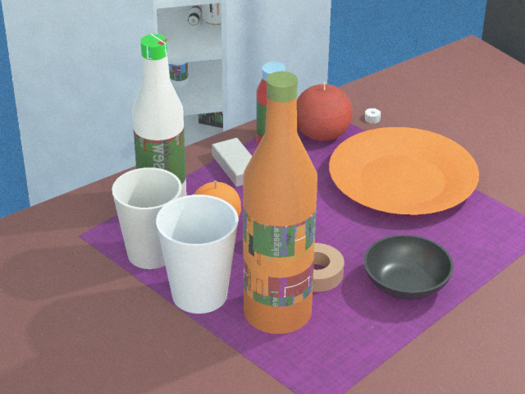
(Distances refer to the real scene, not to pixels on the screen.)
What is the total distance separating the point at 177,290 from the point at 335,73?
2263 mm

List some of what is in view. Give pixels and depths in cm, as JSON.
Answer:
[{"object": "bowl", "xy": [408, 266], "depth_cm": 138.3}, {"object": "plate", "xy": [404, 171], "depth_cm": 153.3}]

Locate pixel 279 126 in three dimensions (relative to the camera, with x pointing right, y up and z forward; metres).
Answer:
(0.016, 0.068, 1.161)

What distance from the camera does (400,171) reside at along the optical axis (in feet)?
5.025

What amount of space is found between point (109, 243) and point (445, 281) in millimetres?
400

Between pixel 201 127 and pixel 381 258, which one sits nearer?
pixel 381 258

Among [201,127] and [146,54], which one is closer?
[146,54]

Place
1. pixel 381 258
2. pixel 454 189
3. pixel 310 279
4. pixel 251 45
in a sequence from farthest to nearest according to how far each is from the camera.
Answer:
pixel 251 45 > pixel 454 189 > pixel 381 258 > pixel 310 279

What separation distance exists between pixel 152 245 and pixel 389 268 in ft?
0.900

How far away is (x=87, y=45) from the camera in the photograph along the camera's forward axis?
2.507 m

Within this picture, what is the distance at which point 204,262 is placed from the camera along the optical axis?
1.265 m

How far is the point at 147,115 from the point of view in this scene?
4.509 feet

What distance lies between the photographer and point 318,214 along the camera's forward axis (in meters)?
1.466

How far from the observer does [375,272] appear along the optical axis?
53.67 inches

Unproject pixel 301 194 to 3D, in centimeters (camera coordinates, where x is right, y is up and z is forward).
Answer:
(3.9, 0.3, 119.0)

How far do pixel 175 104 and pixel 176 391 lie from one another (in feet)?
1.127

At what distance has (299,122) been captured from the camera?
5.138 ft

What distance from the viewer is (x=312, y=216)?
1223mm
